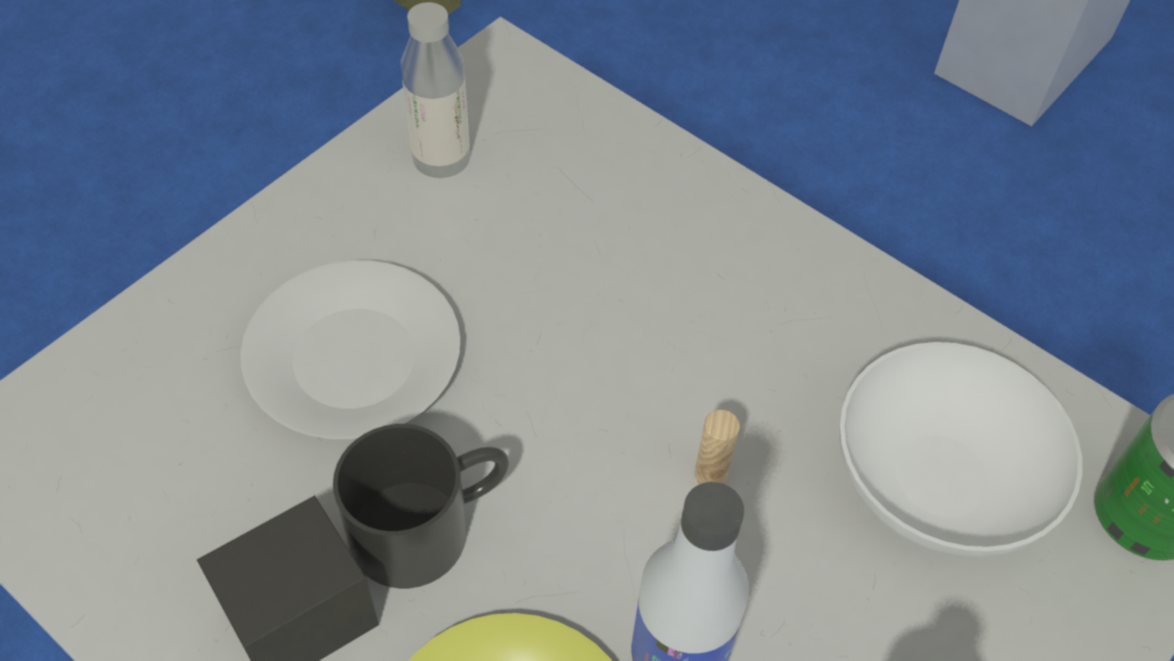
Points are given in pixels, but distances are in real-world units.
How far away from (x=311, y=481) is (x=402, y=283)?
0.17 metres

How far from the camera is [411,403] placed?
0.90 metres

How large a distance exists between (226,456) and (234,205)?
1237 mm

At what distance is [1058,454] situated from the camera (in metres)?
0.86

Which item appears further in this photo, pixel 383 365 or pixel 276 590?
pixel 383 365

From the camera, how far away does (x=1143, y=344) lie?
1.93m

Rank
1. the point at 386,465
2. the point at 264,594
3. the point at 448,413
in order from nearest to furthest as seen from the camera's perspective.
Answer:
the point at 264,594 → the point at 386,465 → the point at 448,413

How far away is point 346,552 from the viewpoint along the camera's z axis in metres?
0.76

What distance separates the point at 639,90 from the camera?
7.287 feet

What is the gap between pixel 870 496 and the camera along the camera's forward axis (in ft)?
2.69

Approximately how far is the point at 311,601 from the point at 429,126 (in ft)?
1.36

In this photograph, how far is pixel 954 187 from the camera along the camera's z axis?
210.7cm

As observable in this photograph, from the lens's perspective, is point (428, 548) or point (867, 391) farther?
point (867, 391)

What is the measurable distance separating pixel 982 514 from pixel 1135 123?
1593 mm

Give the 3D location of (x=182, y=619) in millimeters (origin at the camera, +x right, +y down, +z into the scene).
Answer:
(-265, 189, 812)

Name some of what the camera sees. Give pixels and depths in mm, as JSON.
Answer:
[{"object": "plate", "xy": [350, 349], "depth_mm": 934}]

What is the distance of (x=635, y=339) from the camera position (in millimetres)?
951

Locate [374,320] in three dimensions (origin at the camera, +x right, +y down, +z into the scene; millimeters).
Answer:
(-163, -8, 950)
